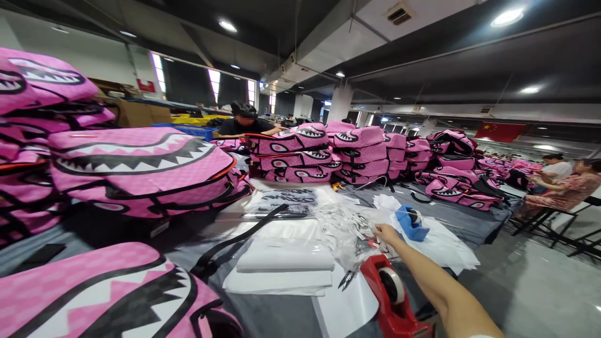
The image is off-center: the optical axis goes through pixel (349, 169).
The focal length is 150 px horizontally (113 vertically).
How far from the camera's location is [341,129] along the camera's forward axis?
129.6 cm

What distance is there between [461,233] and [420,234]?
338 millimetres

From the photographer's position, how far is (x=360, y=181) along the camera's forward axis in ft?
3.835

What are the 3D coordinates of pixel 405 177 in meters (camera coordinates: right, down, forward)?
(0.614, 0.113, 1.631)

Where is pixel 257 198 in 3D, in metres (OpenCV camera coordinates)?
(-0.471, 0.196, 0.749)

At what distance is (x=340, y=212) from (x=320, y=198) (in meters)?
0.218

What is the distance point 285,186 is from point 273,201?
197mm

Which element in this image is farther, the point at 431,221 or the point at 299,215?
the point at 431,221

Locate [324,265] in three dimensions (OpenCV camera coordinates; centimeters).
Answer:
(-7.8, 39.3, 45.8)

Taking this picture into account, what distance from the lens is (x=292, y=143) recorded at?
0.824 m

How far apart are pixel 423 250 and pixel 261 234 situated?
0.643 m

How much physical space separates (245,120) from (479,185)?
246.9cm

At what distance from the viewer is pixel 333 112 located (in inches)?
273.01

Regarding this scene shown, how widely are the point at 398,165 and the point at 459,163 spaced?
2.407 feet

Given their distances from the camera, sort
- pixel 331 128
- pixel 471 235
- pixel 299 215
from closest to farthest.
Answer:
pixel 299 215, pixel 471 235, pixel 331 128

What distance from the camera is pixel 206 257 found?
38.9 centimetres

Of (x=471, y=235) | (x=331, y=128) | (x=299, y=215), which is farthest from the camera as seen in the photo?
(x=331, y=128)

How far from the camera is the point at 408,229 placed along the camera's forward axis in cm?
70.1

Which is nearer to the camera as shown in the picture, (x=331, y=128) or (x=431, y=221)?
(x=431, y=221)

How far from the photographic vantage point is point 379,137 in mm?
1088

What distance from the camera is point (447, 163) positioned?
1600mm

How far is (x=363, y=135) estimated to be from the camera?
91.9 centimetres

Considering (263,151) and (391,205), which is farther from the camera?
(391,205)
